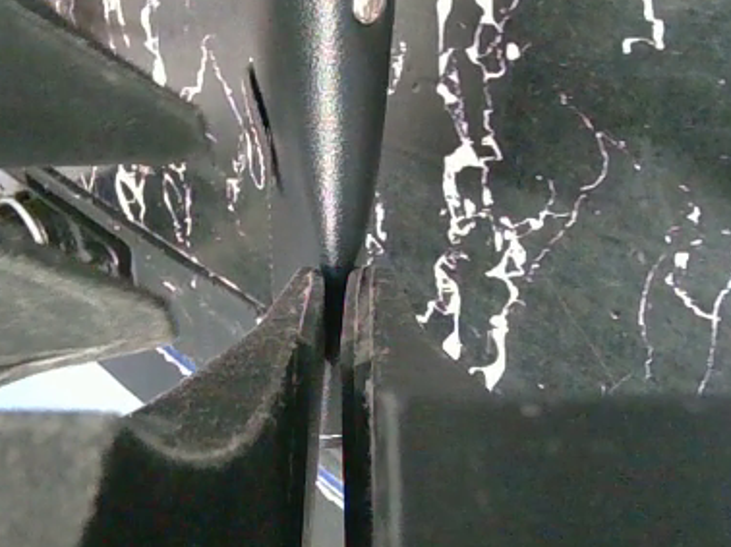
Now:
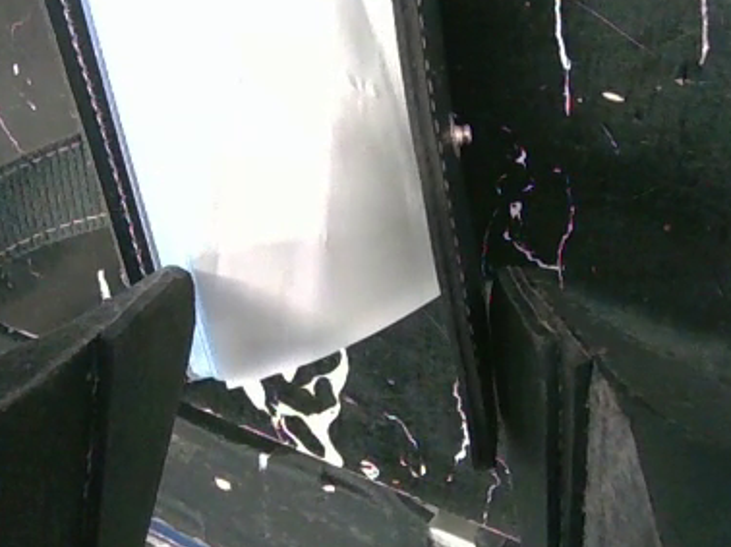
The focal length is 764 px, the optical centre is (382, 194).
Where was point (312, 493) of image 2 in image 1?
hidden
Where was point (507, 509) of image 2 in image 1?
hidden
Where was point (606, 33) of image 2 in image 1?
out of view
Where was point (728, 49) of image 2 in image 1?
out of view
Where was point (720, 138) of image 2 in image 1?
out of view
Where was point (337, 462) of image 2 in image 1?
hidden
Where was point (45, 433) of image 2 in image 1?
on the gripper
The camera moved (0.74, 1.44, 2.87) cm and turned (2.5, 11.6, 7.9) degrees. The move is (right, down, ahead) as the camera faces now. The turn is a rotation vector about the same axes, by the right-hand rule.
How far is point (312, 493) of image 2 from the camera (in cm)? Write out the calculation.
In image 1: hidden, so can't triangulate
Depth by eye: about 26.1 cm
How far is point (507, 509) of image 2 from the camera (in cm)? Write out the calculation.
In image 1: hidden, so can't triangulate
Depth by eye: about 21.8 cm
